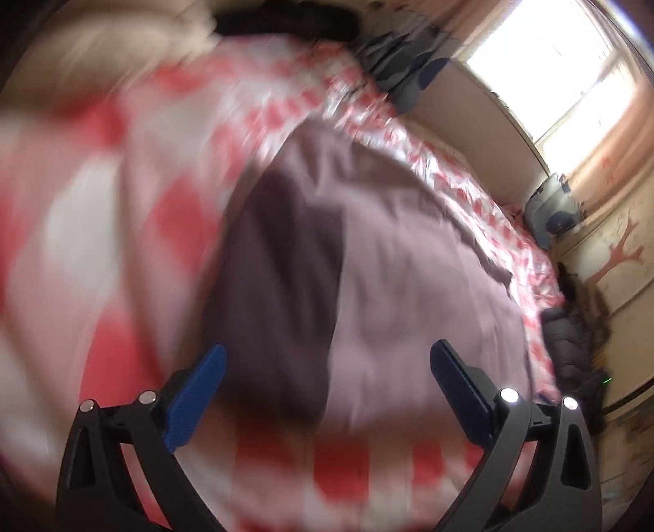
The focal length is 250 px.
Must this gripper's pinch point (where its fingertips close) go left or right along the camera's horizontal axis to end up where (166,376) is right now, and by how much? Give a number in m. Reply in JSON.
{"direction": "left", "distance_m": 0.100}

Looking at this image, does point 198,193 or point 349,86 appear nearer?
point 198,193

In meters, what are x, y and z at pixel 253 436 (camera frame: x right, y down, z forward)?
(-0.053, 0.118, 0.151)

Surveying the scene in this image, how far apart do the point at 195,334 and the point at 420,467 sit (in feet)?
0.84

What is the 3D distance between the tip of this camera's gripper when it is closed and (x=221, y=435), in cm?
10.4

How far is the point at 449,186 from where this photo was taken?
2.495ft

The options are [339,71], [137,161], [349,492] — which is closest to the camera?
[137,161]

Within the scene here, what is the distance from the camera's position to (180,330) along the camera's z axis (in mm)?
147

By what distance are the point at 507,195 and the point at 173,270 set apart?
1.54 metres

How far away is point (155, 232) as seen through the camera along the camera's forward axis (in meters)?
0.14

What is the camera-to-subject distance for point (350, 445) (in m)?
0.19

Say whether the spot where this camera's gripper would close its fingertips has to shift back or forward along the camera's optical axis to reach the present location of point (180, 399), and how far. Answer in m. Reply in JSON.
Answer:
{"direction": "back", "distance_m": 0.065}

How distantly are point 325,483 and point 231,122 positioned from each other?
359 millimetres

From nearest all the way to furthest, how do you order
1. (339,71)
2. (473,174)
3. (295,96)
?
(295,96), (339,71), (473,174)

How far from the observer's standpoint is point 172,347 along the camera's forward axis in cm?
13.8

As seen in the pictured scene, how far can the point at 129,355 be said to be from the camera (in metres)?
0.11

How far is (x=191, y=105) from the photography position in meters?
0.16

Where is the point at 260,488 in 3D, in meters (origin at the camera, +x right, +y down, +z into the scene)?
(-0.048, 0.155, 0.130)

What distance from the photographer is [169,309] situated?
0.470 feet

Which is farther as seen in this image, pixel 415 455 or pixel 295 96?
pixel 295 96

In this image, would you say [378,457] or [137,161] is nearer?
[137,161]

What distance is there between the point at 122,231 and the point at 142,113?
93mm

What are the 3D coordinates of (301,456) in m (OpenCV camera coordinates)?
(-0.021, 0.143, 0.162)

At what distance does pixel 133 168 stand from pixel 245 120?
0.641 feet

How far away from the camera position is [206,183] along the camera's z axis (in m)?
0.18

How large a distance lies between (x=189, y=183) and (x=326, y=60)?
722 mm

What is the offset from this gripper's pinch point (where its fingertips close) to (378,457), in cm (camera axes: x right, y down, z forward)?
(4.9, 13.7, 5.9)
